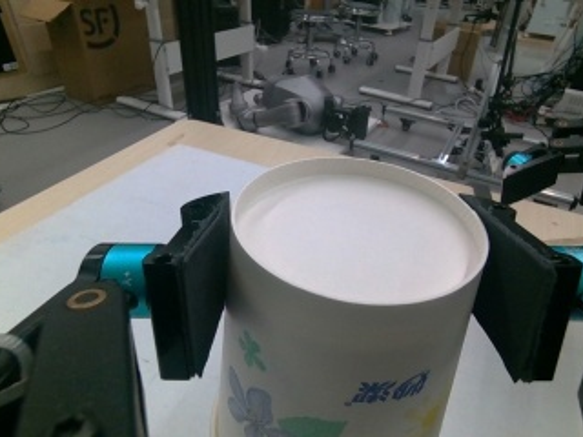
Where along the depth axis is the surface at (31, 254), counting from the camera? About 0.339 metres
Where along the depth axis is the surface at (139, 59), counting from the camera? About 2.324 metres
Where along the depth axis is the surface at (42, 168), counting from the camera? About 1.668 metres
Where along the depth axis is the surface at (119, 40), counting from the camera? About 2.194 metres
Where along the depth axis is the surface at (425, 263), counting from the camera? About 0.074 metres
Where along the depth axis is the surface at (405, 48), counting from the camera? About 3.692 metres
